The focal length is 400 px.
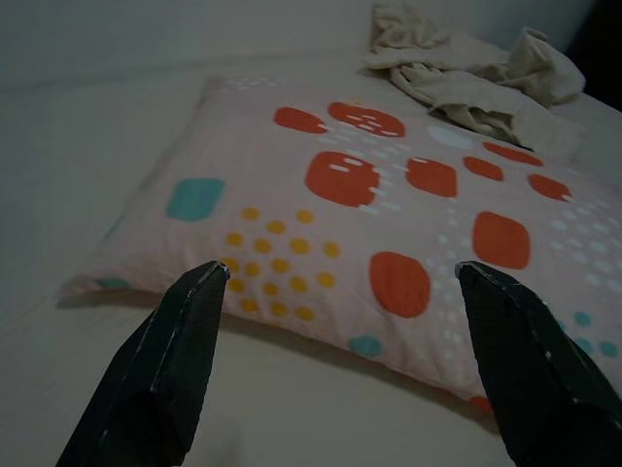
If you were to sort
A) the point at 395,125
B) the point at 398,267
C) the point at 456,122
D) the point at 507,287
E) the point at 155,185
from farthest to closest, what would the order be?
the point at 456,122 > the point at 395,125 > the point at 155,185 > the point at 398,267 > the point at 507,287

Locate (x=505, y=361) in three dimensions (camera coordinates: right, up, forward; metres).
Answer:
(0.041, -0.027, 0.085)

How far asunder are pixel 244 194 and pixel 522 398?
1.036 ft

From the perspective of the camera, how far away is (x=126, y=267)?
1.192ft

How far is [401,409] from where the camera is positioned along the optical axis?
373 millimetres

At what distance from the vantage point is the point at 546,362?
72mm

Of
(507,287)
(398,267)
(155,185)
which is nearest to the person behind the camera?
(507,287)

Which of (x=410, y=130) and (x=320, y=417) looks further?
(x=410, y=130)

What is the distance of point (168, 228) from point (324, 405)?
8.49 inches

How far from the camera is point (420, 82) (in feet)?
2.816

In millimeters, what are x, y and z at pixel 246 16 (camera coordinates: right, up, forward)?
(-139, 461, 839)

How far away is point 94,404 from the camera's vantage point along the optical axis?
0.065 meters

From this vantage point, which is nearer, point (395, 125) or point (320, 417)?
point (320, 417)

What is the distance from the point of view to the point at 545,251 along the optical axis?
38.2 centimetres

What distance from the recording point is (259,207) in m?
0.360

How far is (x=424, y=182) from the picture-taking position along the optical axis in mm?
407

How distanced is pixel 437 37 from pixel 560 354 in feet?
3.743

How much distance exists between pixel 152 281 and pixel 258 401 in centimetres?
14.6

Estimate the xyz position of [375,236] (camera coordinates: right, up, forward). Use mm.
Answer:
(57, -2, 360)

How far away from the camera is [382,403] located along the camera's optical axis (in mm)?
375

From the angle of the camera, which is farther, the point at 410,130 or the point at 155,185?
the point at 410,130

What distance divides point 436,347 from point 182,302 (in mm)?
303

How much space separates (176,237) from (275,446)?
0.660 ft
